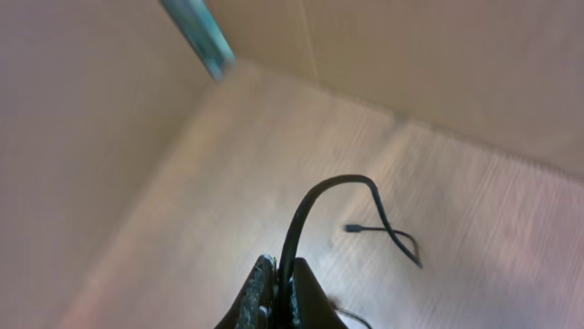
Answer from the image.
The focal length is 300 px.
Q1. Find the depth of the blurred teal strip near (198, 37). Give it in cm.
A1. It's 56.1 cm away.

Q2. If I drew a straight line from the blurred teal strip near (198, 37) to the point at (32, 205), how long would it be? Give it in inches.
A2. They're about 15.2 in apart.

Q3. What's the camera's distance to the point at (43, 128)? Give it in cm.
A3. About 39.7 cm.

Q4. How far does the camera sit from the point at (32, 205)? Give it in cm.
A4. Roughly 42.3 cm.

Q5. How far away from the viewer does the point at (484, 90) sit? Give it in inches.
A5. Close to 14.9 in.

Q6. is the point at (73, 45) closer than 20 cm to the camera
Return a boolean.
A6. false

